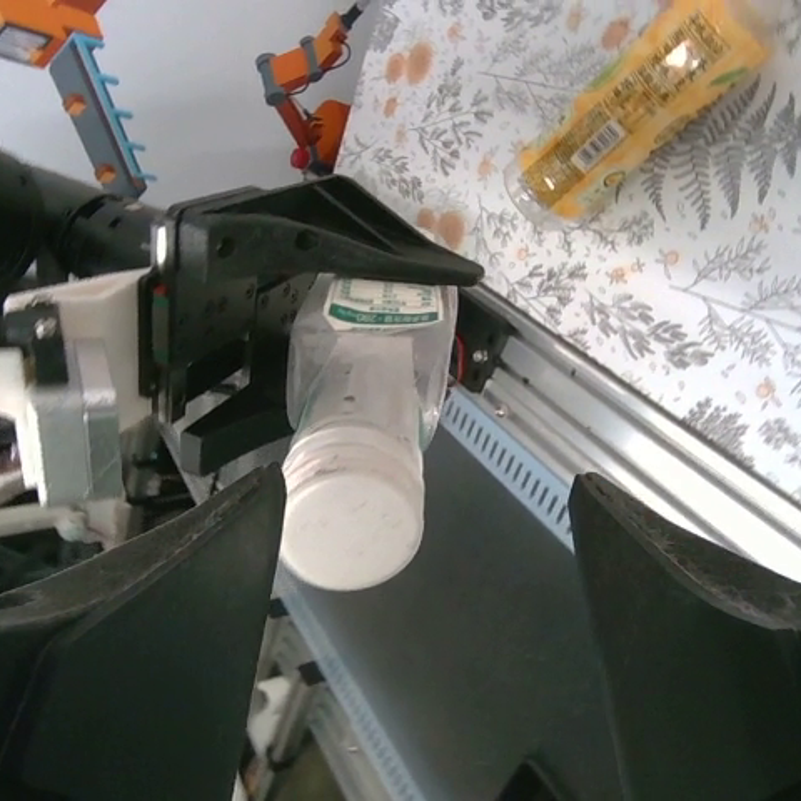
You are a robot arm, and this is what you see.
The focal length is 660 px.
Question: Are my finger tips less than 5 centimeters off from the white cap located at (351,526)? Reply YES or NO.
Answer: YES

